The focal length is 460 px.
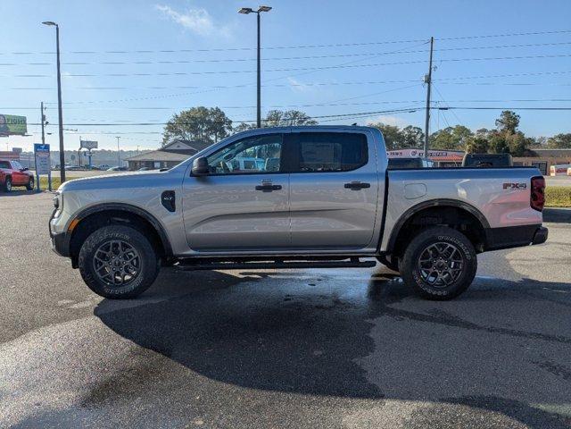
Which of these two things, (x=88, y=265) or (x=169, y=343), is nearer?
(x=169, y=343)

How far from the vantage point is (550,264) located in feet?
24.2

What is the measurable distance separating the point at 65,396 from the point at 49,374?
0.43m

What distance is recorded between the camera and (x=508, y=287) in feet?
20.0

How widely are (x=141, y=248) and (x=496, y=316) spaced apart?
3995 mm

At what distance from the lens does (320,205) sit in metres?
5.23

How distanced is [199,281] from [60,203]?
2096 mm

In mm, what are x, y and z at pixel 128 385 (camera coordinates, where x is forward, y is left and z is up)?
(3350, 1150, -1255)

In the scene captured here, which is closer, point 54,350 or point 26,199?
point 54,350

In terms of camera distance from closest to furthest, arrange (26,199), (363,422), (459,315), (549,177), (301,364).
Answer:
(363,422)
(301,364)
(459,315)
(26,199)
(549,177)

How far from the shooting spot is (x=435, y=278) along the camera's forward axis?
17.8 feet

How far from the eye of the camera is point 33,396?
126 inches

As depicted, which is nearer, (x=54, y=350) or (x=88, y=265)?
(x=54, y=350)

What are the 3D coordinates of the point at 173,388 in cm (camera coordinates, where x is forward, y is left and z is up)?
(331, 81, -126)

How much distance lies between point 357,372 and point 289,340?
0.82 metres

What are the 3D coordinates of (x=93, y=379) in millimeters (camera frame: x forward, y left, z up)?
(3451, 1455, -1246)

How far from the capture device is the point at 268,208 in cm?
523

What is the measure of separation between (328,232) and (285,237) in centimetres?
50

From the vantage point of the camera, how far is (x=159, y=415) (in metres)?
2.94

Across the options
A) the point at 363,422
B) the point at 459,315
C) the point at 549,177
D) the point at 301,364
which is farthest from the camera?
the point at 549,177

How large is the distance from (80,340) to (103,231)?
1.45 metres

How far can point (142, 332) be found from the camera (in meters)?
4.39

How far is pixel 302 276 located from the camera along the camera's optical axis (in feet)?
22.0
